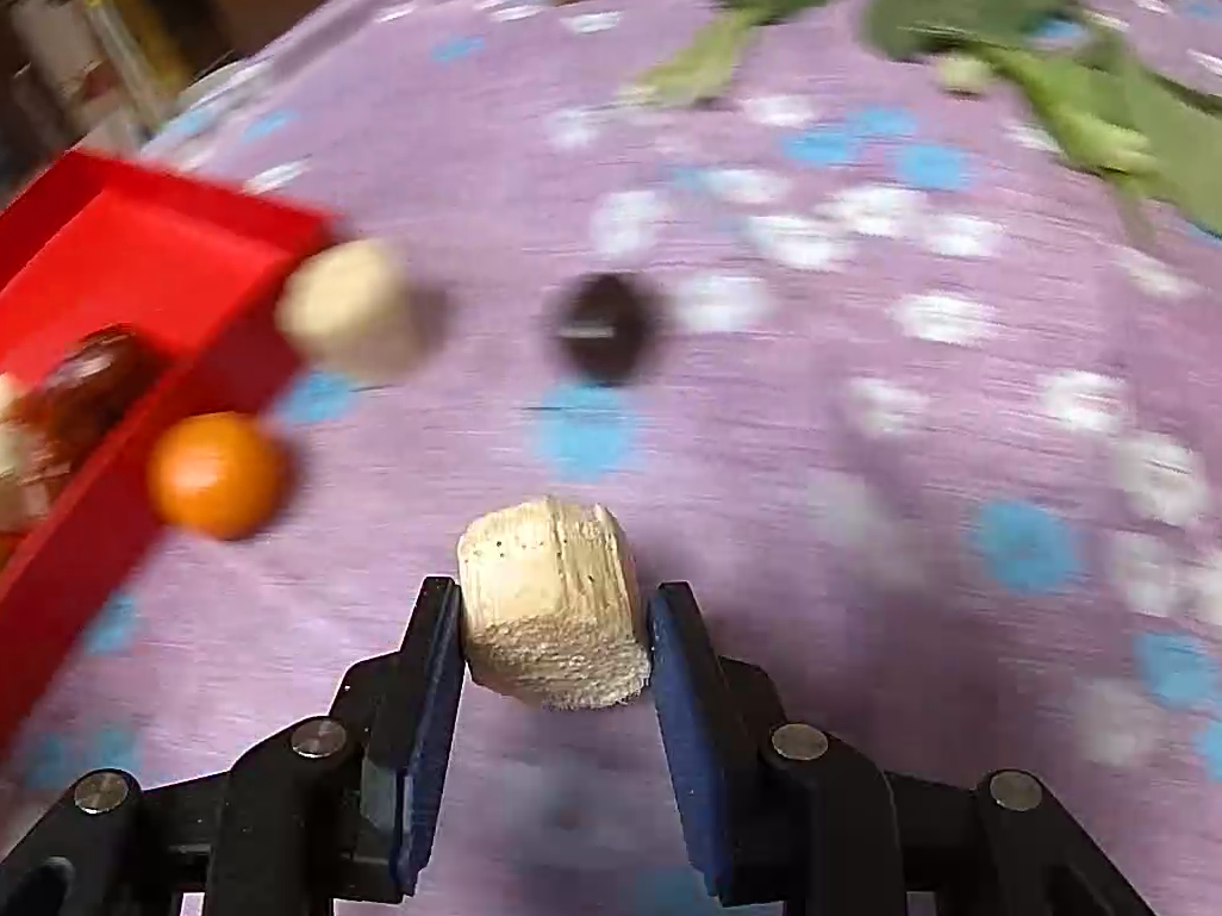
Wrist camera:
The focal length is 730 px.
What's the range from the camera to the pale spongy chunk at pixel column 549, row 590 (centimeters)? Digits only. 10.6
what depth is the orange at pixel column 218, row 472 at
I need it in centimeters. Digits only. 16.9
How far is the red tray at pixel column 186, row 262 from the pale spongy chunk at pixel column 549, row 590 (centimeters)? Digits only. 23.4
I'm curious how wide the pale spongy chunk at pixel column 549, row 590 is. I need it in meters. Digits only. 0.027
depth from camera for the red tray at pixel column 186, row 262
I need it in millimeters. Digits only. 267
